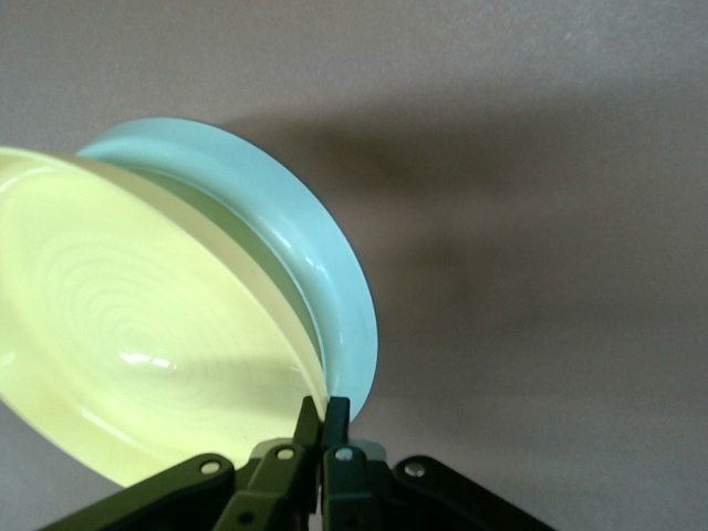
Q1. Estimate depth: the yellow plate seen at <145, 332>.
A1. 16.5 cm.

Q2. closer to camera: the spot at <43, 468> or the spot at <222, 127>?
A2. The spot at <222, 127>.

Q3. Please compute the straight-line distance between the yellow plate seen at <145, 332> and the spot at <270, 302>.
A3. 6.7 cm.

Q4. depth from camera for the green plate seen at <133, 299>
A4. 15.6 cm.

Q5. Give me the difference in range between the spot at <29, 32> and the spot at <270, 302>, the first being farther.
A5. 5.2 cm.

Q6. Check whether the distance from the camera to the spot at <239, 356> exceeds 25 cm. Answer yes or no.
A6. No.

